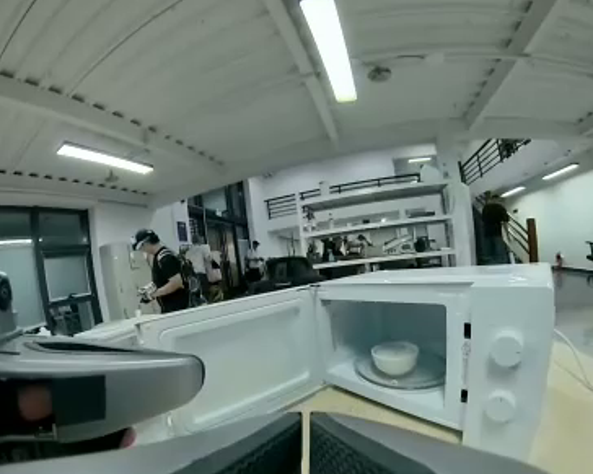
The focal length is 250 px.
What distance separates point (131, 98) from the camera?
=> 2112 mm.
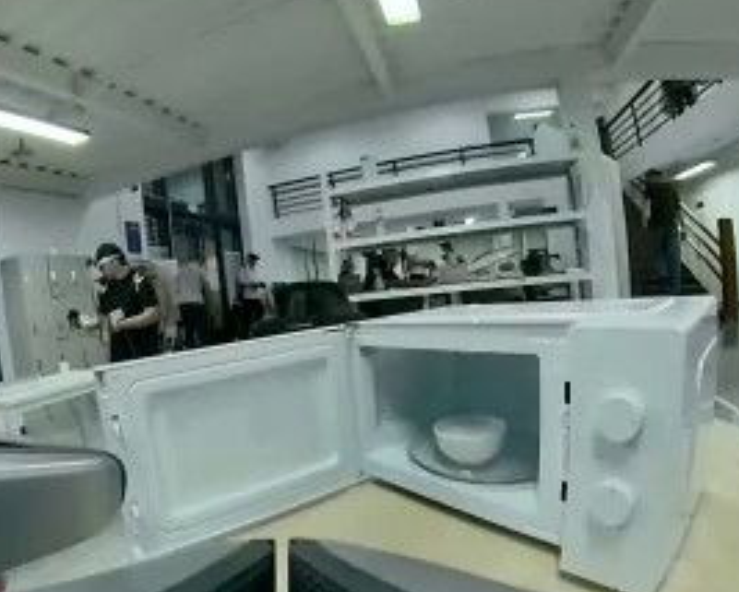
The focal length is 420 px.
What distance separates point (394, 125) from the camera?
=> 5289 mm.
